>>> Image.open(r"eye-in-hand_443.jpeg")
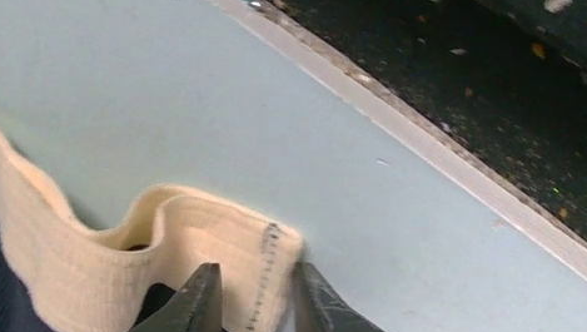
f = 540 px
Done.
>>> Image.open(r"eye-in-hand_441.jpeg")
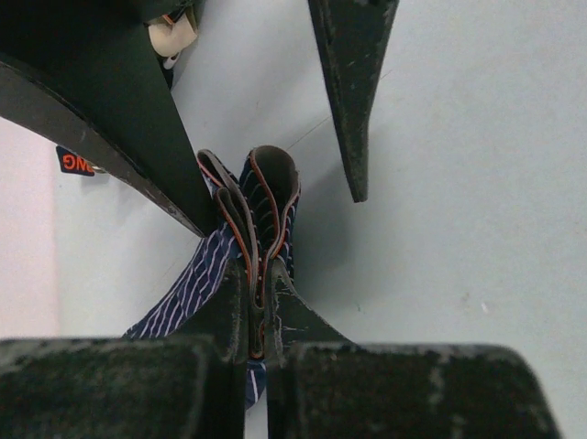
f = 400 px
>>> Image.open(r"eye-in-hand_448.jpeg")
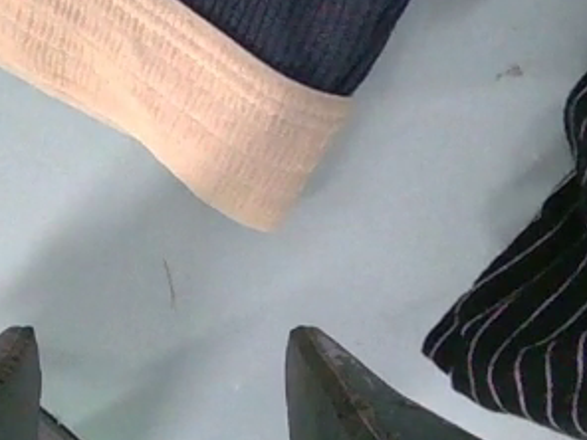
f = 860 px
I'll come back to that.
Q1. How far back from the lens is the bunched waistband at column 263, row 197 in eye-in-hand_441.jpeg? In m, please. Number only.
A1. 0.161

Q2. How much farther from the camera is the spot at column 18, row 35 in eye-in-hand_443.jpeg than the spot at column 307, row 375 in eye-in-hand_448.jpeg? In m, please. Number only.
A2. 0.053

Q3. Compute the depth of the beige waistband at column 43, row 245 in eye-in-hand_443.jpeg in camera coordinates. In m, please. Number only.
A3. 0.149

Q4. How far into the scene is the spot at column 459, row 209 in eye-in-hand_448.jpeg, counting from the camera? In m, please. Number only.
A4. 0.172

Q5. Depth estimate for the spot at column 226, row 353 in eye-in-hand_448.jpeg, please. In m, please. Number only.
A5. 0.215

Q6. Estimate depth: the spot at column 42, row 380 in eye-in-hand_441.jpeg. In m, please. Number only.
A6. 0.031

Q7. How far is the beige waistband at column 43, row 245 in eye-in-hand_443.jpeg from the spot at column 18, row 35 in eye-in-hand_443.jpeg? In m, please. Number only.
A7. 0.076

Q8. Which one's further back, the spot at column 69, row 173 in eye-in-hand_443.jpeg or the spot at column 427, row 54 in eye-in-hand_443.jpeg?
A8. spot at column 69, row 173 in eye-in-hand_443.jpeg

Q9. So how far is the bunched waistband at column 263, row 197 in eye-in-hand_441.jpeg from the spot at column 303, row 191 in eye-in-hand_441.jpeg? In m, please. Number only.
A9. 0.045

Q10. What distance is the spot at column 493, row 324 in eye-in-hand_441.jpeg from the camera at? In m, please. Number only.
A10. 0.133

